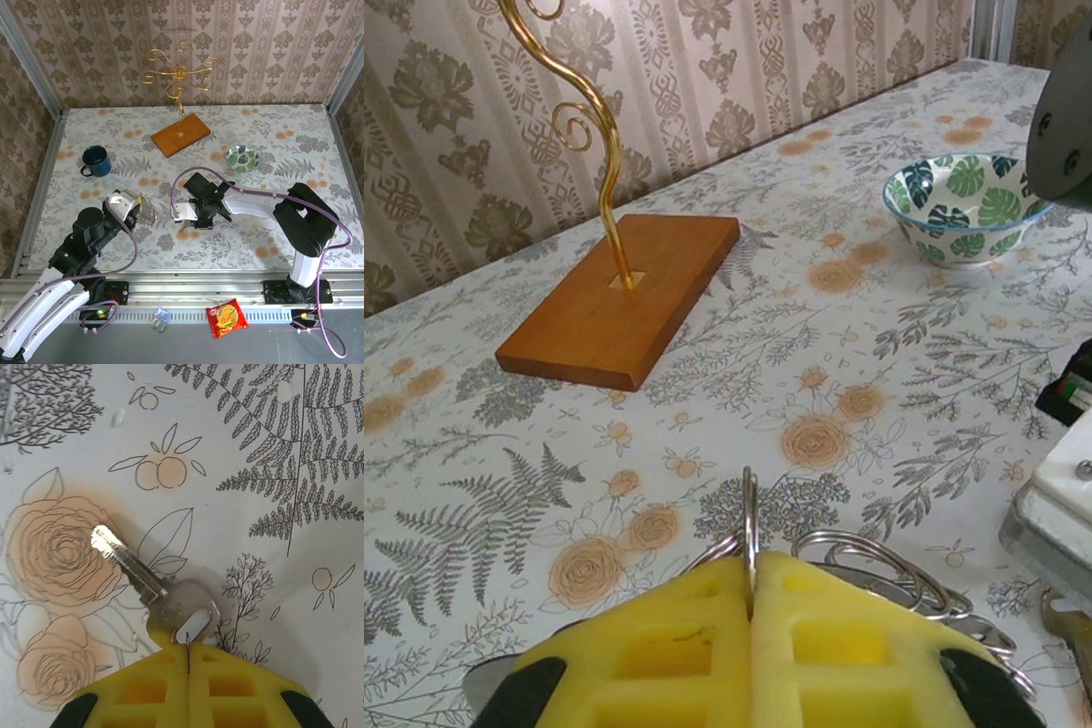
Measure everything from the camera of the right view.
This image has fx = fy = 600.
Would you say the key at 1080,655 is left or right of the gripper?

Right

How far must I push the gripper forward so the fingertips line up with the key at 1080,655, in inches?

3.9in

